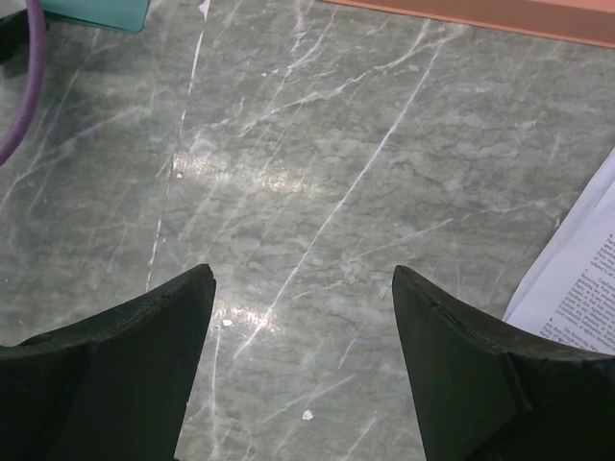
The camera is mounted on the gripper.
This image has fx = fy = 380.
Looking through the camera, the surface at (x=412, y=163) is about 32.1 cm away.
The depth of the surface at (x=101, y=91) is 36.4 cm.
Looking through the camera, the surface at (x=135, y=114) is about 35.8 cm away.
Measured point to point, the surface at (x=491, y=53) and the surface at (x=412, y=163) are 11.3 cm apart.
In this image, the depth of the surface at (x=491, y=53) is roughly 31.5 cm.
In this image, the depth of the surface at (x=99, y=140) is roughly 36.2 cm.
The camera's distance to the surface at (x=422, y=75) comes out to 32.2 cm.
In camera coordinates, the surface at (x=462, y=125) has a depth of 31.6 cm.
